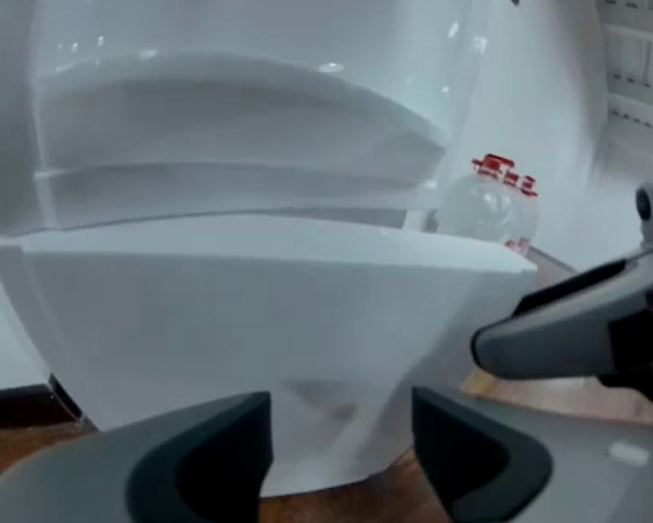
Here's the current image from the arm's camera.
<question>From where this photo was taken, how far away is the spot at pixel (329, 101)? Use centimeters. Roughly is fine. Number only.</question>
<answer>8</answer>
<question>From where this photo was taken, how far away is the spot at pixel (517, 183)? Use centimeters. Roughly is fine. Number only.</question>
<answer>85</answer>
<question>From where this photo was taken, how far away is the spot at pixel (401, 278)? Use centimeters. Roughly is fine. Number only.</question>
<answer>9</answer>
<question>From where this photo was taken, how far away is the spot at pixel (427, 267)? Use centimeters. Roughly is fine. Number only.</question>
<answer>9</answer>
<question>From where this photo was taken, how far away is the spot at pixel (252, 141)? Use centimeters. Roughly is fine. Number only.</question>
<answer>8</answer>
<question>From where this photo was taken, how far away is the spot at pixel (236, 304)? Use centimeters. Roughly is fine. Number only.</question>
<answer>9</answer>
